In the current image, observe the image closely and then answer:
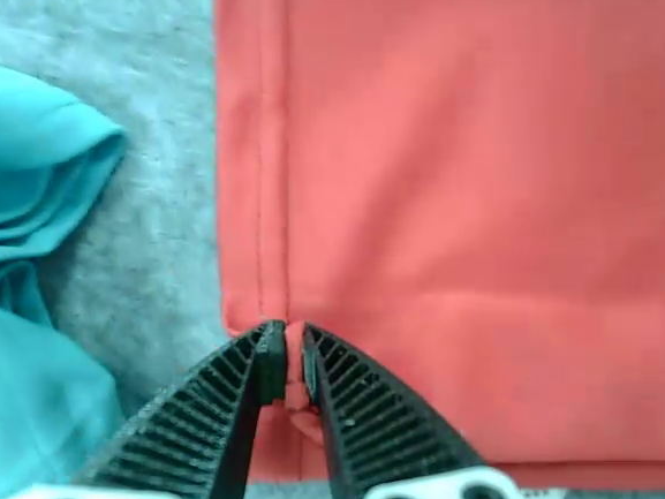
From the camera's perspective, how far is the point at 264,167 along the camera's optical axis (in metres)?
0.130

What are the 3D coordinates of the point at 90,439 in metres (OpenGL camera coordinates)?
(-0.051, -0.040, -0.109)

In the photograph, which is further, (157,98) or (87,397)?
(157,98)

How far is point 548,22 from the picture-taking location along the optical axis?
12.9 cm

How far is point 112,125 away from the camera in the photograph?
130 millimetres

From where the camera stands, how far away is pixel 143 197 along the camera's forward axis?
138 millimetres

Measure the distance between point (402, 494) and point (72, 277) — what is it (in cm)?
10.4

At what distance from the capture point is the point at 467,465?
84 millimetres

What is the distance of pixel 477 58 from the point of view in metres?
0.130

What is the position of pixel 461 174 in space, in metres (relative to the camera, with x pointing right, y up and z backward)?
(0.031, 0.018, -0.130)

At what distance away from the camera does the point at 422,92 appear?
13.0 centimetres

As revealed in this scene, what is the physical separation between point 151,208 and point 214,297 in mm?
29

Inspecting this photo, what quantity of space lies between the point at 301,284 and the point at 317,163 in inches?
1.19

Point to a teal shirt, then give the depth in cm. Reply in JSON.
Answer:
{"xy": [16, 267], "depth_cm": 12.9}

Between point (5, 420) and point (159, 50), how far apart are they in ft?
0.316

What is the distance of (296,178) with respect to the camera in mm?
131

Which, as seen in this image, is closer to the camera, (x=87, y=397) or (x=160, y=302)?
(x=87, y=397)

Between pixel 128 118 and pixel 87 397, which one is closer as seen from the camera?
pixel 87 397
